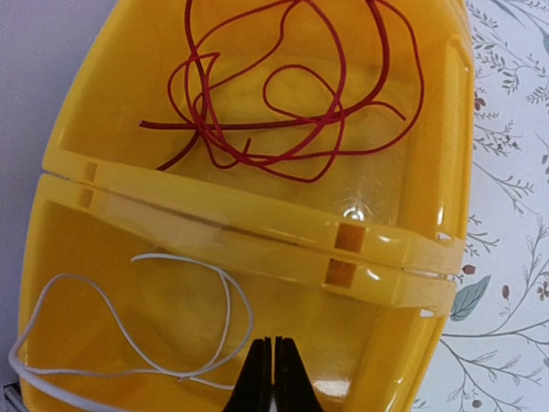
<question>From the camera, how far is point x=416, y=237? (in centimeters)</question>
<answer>roughly 7.3 cm</answer>
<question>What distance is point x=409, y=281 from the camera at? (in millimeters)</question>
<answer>roughly 72 mm</answer>
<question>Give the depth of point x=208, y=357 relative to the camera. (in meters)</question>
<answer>roughly 0.149 m</answer>
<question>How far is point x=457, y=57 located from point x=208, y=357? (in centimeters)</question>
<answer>roughly 20.4 cm</answer>
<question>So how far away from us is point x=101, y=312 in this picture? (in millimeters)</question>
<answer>roughly 139 mm</answer>
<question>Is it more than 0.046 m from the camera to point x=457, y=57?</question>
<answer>yes</answer>
